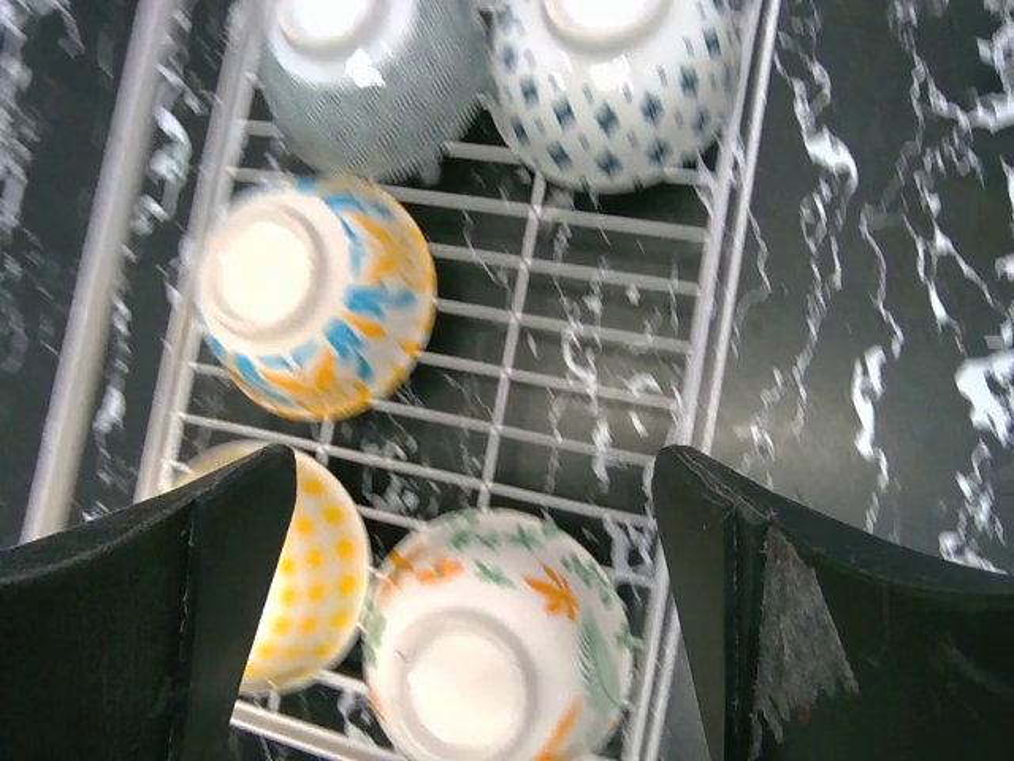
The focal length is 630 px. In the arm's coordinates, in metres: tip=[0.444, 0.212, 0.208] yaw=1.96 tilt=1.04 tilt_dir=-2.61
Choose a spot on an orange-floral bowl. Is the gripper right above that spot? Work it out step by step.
Orange-floral bowl: pixel (498, 642)
Spot straight below the gripper: (569, 467)
Offset right in the picture ≈ -0.016 m
Offset up in the picture ≈ -0.066 m
Picture right, in the arm's axes = (cos(yaw), sin(yaw)) = (cos(1.96), sin(1.96)) = (-0.379, 0.925)
Picture up, in the arm's axes = (-sin(yaw), cos(yaw)) = (-0.925, -0.379)
Move = offset right · picture right + offset up · picture up = -0.016 · (-0.379, 0.925) + (-0.066) · (-0.925, -0.379) = (0.067, 0.010) m
New position = tip + move = (0.444, 0.212) + (0.067, 0.010) = (0.511, 0.222) m
Length of the move = √(0.067² + 0.010²) = 0.068 m
Lined up (within 0.02 m)? 0.068 ≥ 0.02, so no
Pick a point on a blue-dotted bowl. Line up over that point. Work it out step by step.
Blue-dotted bowl: pixel (613, 87)
Spot straight below the gripper: (569, 467)
Offset right in the picture ≈ 0.033 m
Offset up in the picture ≈ 0.150 m
Picture right, in the arm's axes = (cos(yaw), sin(yaw)) = (cos(1.96), sin(1.96)) = (-0.379, 0.925)
Picture up, in the arm's axes = (-sin(yaw), cos(yaw)) = (-0.925, -0.379)
Move = offset right · picture right + offset up · picture up = 0.033 · (-0.379, 0.925) + 0.150 · (-0.925, -0.379) = (-0.151, -0.026) m
New position = tip + move = (0.444, 0.212) + (-0.151, -0.026) = (0.293, 0.186) m
Length of the move = √((-0.151)² + (-0.026)²) = 0.153 m
Already lined up (within 0.02 m)? 0.153 ≥ 0.02, so no
